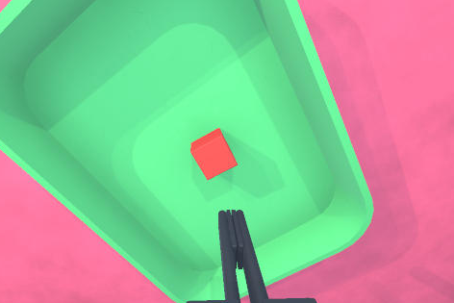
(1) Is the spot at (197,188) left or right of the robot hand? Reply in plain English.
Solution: For alignment with the spot at (197,188), the direction of travel is left.
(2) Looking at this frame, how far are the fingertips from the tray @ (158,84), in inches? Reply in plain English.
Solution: The gap between the jaw tips and the tray @ (158,84) is about 5.2 in.
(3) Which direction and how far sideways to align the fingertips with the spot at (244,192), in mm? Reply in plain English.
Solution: Taken left-right from the claw, the spot at (244,192) is located 28 mm right.
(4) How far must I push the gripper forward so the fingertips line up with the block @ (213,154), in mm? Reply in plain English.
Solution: Depth-wise, along the approach, the block @ (213,154) lies in front of the fingers by 82 mm.
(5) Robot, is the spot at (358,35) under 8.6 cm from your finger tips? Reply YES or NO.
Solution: NO
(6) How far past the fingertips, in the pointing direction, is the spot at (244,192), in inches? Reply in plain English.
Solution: The fingertips would draw even with the spot at (244,192) after a forward move of 4.4 in.
